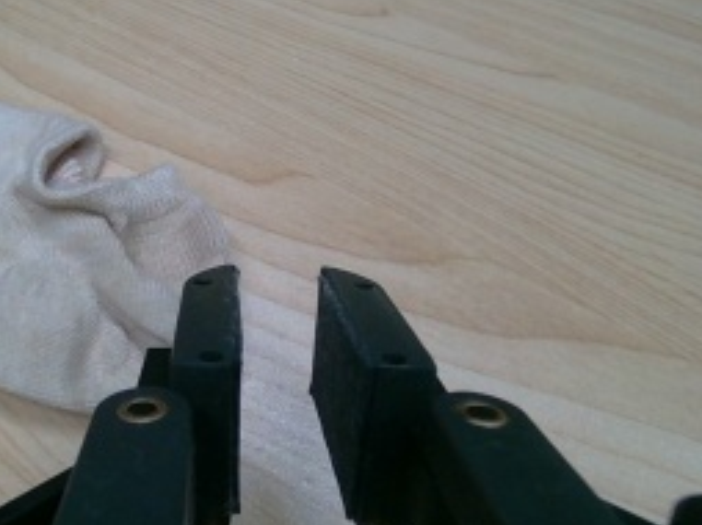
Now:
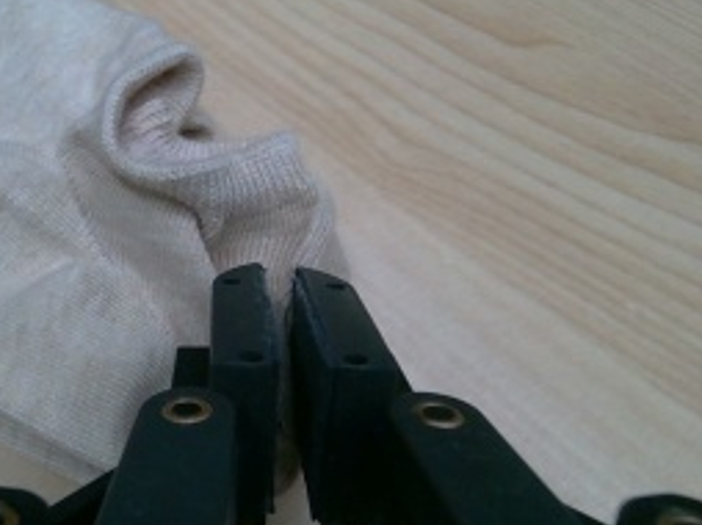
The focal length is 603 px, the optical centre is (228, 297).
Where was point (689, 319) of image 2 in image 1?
hidden
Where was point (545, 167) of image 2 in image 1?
[276, 315]
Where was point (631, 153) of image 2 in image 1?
hidden
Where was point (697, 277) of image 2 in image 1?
hidden
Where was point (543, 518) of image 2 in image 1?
on the gripper
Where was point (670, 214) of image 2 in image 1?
hidden
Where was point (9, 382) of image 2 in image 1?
moved
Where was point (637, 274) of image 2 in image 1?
hidden
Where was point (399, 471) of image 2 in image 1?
on the gripper
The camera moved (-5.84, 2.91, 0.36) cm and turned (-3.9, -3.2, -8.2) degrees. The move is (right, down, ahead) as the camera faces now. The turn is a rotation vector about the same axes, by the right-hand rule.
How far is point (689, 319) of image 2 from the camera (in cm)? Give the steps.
Match in image 1: hidden, so can't triangulate
Depth by eye ~ 13.0 cm
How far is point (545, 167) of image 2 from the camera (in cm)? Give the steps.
Match in image 1: (276, 315)
Lens distortion: small
With the camera's turn undone = (276, 315) rotated by (3.9, 3.2, 8.2) degrees = (310, 283)
Shift in x = 310 - 545 = -235 px
Pixels from centre = 310 - 228 = 82 px
Depth = (focal length * move right - pixels from centre * move ahead) / shift = (603 * (-5.84) - 82 * 0.36) / (-235) = (-3521.52 - 29.52) / (-235) = -3551.04 / (-235) = 15.1 cm
